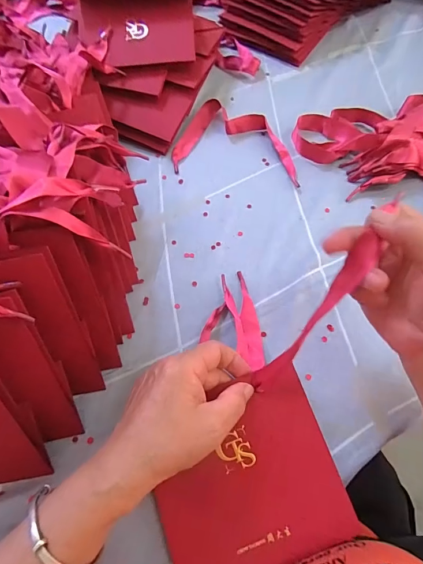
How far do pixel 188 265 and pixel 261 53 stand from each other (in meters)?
0.382

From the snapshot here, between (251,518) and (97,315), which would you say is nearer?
(251,518)

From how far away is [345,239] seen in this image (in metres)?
0.222

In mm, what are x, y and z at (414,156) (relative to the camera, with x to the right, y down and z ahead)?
(238, -146, 383)

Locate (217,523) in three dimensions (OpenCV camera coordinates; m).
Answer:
(0.005, 0.182, 0.239)

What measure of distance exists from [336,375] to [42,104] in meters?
0.390

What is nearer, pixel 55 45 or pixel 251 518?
pixel 251 518

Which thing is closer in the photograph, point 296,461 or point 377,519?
point 296,461

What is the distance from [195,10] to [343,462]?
27.97 inches

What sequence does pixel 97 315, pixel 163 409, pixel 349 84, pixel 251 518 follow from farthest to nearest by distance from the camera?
pixel 349 84 > pixel 97 315 > pixel 251 518 > pixel 163 409

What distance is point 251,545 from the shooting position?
0.769 feet

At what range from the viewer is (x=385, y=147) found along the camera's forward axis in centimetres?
37.9

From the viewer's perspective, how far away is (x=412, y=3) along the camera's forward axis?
57.6 centimetres

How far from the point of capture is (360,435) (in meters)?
0.271

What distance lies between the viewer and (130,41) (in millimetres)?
433

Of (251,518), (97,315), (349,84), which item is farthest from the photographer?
(349,84)

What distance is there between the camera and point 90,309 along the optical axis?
0.282 metres

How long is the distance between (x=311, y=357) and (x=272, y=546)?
0.154m

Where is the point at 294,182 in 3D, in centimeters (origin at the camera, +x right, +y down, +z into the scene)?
(9.9, -11.8, 39.8)

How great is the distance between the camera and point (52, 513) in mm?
201

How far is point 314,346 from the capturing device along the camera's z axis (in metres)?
0.312

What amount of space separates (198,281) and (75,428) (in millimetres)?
172

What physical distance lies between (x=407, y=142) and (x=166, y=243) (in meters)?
0.303
